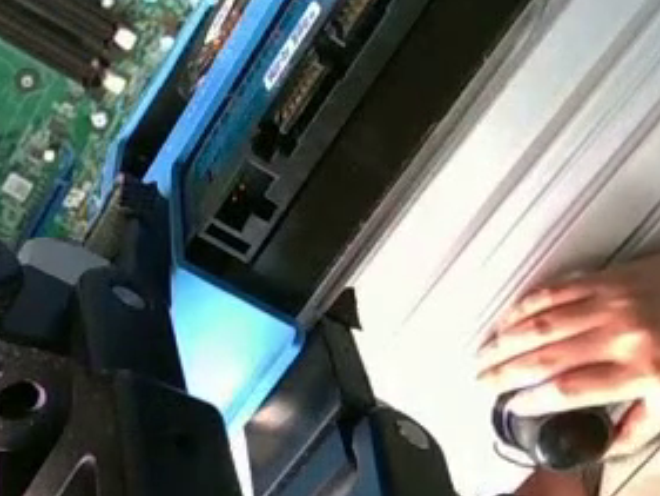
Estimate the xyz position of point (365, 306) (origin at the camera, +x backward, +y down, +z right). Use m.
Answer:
(-0.534, 0.034, 0.019)

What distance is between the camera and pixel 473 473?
0.595 meters

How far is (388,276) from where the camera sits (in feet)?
1.732

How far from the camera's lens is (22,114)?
0.443 meters

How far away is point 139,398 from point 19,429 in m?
0.025

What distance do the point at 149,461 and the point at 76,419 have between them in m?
0.017

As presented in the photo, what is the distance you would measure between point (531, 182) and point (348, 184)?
0.383 meters

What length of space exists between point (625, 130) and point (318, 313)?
395mm

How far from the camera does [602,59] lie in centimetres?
49.4

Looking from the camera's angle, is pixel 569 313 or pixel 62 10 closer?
pixel 62 10

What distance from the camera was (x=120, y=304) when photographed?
0.114 m

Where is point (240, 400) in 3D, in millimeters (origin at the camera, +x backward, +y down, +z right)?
(-152, 25, -15)

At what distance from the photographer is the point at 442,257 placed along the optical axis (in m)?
0.528

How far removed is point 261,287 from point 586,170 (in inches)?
15.55

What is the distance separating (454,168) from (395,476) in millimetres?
401

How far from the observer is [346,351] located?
0.146 m

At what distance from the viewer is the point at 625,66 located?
49.7 centimetres

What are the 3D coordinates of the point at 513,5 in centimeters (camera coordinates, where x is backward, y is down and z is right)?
(-13.9, -3.3, 2.5)

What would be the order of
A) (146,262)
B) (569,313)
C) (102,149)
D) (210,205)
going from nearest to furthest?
(146,262), (210,205), (102,149), (569,313)

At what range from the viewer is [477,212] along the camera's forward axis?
0.520 m

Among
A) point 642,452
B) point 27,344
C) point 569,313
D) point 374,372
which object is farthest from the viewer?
point 642,452

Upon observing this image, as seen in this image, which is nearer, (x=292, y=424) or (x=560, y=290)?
(x=292, y=424)
